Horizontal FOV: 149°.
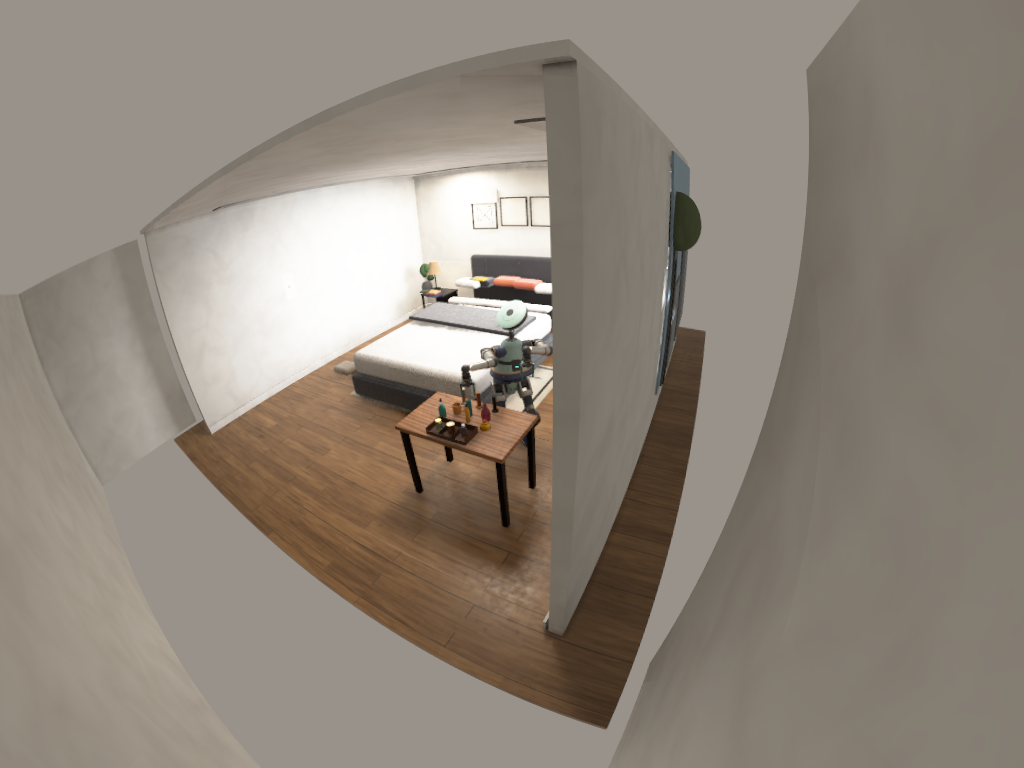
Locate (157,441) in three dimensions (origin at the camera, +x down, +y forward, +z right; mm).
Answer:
(837, 4044, -5158)

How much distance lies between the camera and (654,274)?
2.500 metres

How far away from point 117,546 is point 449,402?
12.672 ft

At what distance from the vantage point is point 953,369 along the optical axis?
0.185 metres

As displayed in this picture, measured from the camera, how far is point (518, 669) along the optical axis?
6.487 feet

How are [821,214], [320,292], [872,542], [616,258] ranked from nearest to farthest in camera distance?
1. [872,542]
2. [821,214]
3. [616,258]
4. [320,292]

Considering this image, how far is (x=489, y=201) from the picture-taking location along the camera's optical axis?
6461 mm

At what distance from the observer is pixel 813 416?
1.898ft

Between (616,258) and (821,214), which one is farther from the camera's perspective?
(616,258)

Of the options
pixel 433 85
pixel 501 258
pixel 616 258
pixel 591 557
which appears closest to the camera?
pixel 433 85

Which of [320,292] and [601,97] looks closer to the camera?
[601,97]

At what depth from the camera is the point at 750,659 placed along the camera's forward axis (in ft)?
1.608

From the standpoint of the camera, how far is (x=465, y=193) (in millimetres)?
6629

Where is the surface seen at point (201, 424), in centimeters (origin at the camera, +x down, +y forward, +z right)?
(60.2, 456.3, -461.6)

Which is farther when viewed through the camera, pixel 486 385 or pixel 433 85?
pixel 486 385

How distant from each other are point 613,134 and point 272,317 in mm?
5465

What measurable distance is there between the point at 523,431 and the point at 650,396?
4.624 ft

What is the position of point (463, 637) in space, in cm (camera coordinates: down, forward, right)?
(165.5, 219.2, -31.7)

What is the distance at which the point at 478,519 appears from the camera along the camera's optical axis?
3137mm

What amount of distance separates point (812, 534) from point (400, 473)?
3642 mm

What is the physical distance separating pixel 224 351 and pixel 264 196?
214.5cm

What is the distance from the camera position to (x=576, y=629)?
220.4 centimetres

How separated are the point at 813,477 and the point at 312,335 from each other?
6491mm
